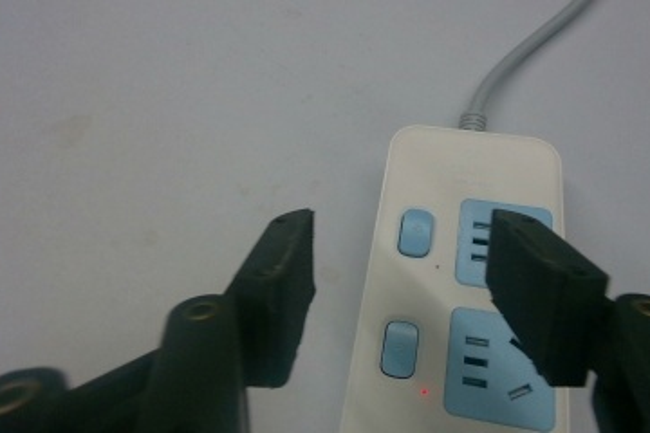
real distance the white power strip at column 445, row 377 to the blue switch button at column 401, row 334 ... 0.02 metres.
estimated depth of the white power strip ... 0.13 metres.
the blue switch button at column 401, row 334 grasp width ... 0.01 metres.
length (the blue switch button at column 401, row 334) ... 0.02 metres.
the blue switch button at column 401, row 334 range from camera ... 0.13 metres.
